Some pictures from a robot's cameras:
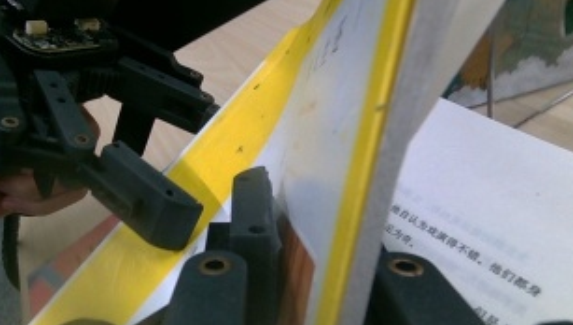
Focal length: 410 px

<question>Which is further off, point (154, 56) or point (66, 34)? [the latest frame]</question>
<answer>Point (154, 56)</answer>
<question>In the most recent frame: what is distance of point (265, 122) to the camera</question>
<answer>Approximately 17.7 cm</answer>
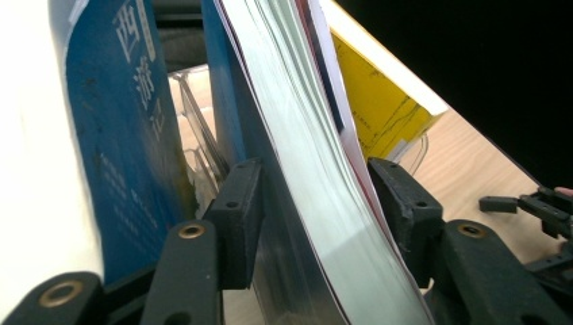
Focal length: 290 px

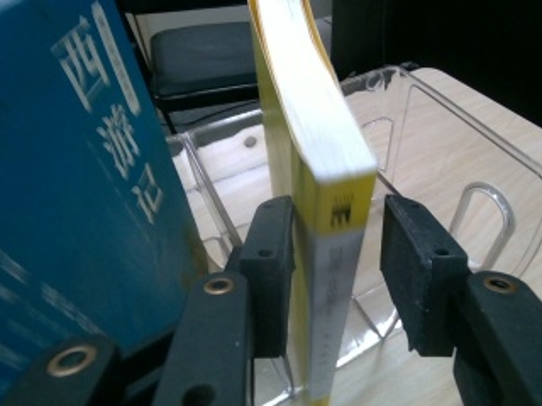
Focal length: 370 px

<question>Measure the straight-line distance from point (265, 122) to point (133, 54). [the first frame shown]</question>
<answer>Approximately 9.3 cm</answer>
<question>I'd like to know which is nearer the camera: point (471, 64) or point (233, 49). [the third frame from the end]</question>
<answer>Point (471, 64)</answer>
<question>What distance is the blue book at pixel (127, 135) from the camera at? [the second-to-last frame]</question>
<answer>Approximately 13.4 cm</answer>
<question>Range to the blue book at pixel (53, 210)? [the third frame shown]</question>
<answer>Approximately 10.6 cm</answer>
